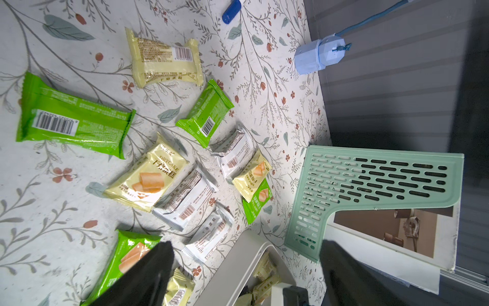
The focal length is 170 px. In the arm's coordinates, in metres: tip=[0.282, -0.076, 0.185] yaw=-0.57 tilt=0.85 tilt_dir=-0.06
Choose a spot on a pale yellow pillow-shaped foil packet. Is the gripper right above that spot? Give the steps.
Pale yellow pillow-shaped foil packet: at (138, 189)
Going straight down, the gripper lands at: (154, 190)
Gap right in the image ≈ -0.015 m
Gap up in the image ≈ 0.002 m
Image right, in the arm's axes = (cos(yaw), sin(yaw)) = (cos(-0.57), sin(-0.57)) = (0.842, -0.540)
Image up, in the arm's axes = (-sin(yaw), cos(yaw)) = (0.540, 0.842)
Move = gap right * image right + gap up * image up = -0.015 * (0.842, -0.540) + 0.002 * (0.540, 0.842) = (-0.012, 0.010) m
Goal = tip + move = (0.282, -0.076) + (-0.012, 0.010) = (0.270, -0.066) m
Distance to move = sqrt((-0.012)^2 + 0.010^2) = 0.016 m
Lined up (within 0.02 m)? 0.016 < 0.02, so yes
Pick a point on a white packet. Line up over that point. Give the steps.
White packet: at (213, 231)
Going straight down, the gripper lands at: (154, 190)
Gap right in the image ≈ 0.080 m
Gap up in the image ≈ -0.079 m
Image right, in the arm's axes = (cos(yaw), sin(yaw)) = (cos(-0.57), sin(-0.57)) = (0.842, -0.540)
Image up, in the arm's axes = (-sin(yaw), cos(yaw)) = (0.540, 0.842)
Move = gap right * image right + gap up * image up = 0.080 * (0.842, -0.540) + (-0.079) * (0.540, 0.842) = (0.025, -0.110) m
Goal = tip + move = (0.282, -0.076) + (0.025, -0.110) = (0.307, -0.186) m
Distance to move = sqrt(0.025^2 + (-0.110)^2) = 0.113 m
Lined up already (within 0.02 m)? 0.113 >= 0.02, so no
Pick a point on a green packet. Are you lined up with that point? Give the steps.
Green packet: at (213, 105)
Going straight down, the gripper lands at: (154, 190)
Gap right in the image ≈ 0.086 m
Gap up in the image ≈ 0.101 m
Image right, in the arm's axes = (cos(yaw), sin(yaw)) = (cos(-0.57), sin(-0.57)) = (0.842, -0.540)
Image up, in the arm's axes = (-sin(yaw), cos(yaw)) = (0.540, 0.842)
Move = gap right * image right + gap up * image up = 0.086 * (0.842, -0.540) + 0.101 * (0.540, 0.842) = (0.127, 0.039) m
Goal = tip + move = (0.282, -0.076) + (0.127, 0.039) = (0.409, -0.037) m
Distance to move = sqrt(0.127^2 + 0.039^2) = 0.133 m
Lined up (within 0.02 m)? 0.133 >= 0.02, so no
